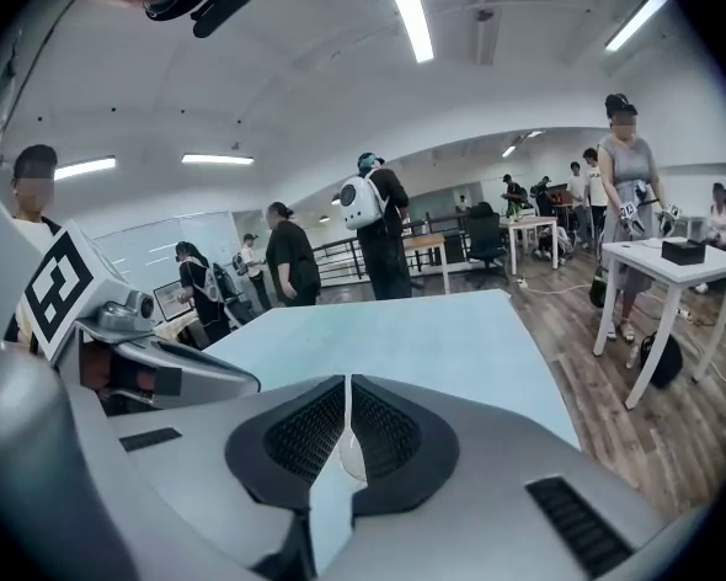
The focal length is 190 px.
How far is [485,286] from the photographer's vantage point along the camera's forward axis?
216.1cm

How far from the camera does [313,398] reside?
0.082 m

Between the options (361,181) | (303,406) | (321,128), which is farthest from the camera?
(321,128)

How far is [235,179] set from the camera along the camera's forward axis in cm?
304.5

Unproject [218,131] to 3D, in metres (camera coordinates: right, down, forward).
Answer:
(-2.400, -2.668, 1.976)

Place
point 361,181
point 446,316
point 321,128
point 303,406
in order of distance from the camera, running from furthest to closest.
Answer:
point 321,128 → point 361,181 → point 446,316 → point 303,406

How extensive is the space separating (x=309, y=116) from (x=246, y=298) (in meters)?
3.700

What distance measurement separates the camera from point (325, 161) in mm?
2901

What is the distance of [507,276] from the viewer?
218.8 cm

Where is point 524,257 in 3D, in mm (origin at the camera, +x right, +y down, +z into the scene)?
(2707, -517, 2539)

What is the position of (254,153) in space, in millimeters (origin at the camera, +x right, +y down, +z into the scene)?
(-2305, -2931, 3020)

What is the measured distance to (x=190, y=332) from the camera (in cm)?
181.2

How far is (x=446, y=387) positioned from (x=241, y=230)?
4552 mm

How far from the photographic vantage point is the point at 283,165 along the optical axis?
3.202 metres

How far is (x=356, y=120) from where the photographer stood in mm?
2381

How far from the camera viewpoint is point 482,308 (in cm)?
50.8

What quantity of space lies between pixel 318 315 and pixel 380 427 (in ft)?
2.456

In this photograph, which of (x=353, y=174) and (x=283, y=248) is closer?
(x=283, y=248)

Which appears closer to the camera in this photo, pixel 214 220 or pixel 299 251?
pixel 299 251

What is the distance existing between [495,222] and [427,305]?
7.989 ft

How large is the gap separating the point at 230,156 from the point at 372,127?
2.287 meters

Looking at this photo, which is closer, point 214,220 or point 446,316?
point 446,316

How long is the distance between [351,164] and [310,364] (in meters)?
3.291
